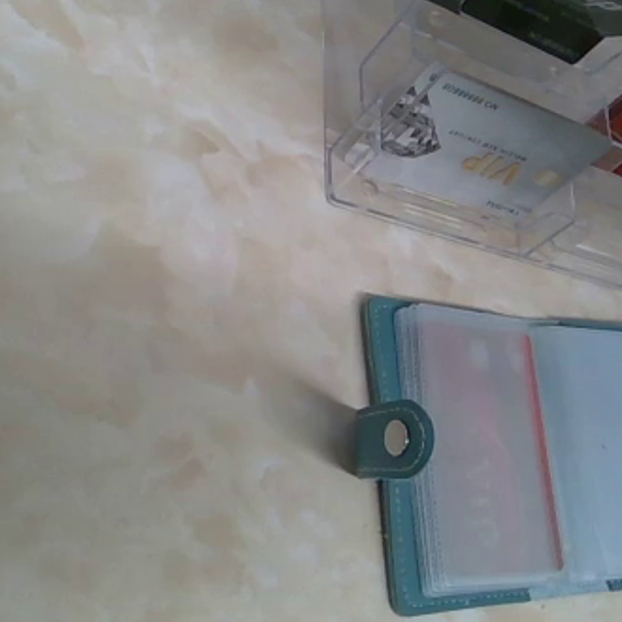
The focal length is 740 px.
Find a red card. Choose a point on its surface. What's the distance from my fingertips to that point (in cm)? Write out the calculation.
Where the fingertips would meet: at (276, 537), depth: about 9.4 cm
Red card: at (492, 449), depth: about 25.9 cm
Forward = object depth - fingertip depth = 25.9 - 9.4 = 16.5 cm
Right of the fingertips: about 7.7 cm
Down from the fingertips: about 3.0 cm
Straight-line distance = sqrt(forward^2 + right^2 + down^2) = sqrt(16.5^2 + 7.7^2 + 3.0^2) = 18.5 cm
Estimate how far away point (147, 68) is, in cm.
25.4
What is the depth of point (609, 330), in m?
0.312
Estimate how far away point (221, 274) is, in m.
0.240
